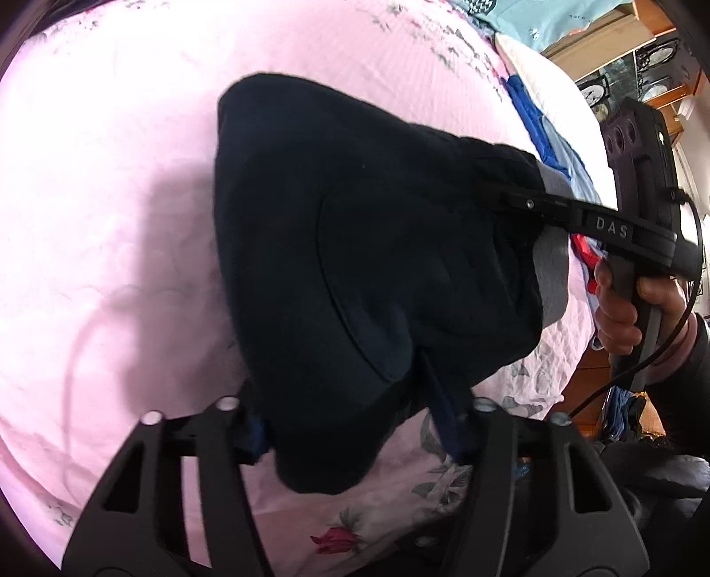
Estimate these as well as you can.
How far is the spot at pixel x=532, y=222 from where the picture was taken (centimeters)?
13.6 cm
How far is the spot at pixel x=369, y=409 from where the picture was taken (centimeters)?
9.3 cm
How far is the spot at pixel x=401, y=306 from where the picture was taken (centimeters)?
10.6 cm
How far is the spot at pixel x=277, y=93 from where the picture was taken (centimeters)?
9.2 cm
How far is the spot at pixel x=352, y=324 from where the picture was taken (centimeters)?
9.2 cm
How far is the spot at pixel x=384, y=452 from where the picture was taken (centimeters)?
13.5 cm
